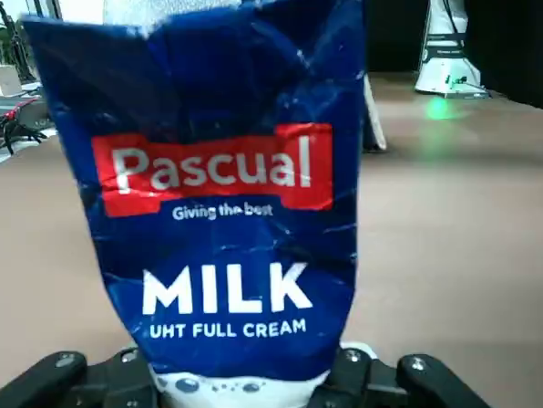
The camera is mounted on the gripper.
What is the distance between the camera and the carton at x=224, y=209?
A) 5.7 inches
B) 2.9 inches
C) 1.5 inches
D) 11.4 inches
B
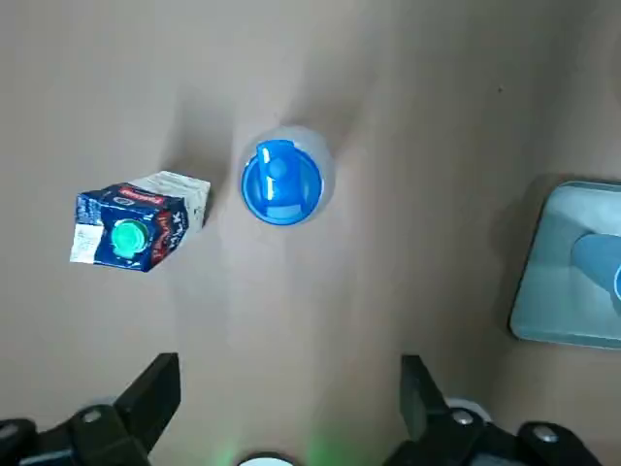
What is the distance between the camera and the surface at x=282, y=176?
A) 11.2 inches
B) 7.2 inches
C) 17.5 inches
A
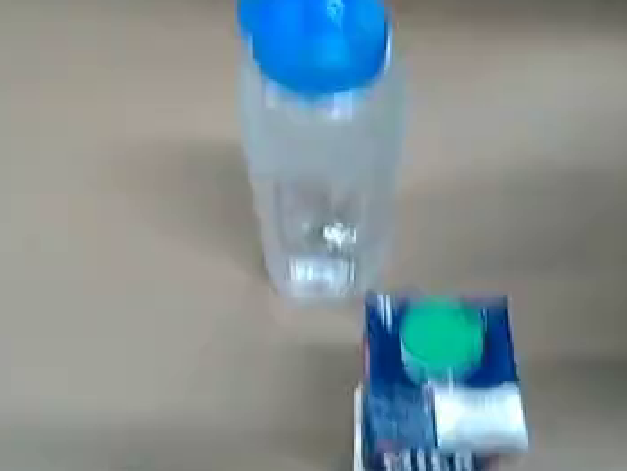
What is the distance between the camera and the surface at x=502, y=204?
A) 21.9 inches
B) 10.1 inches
A
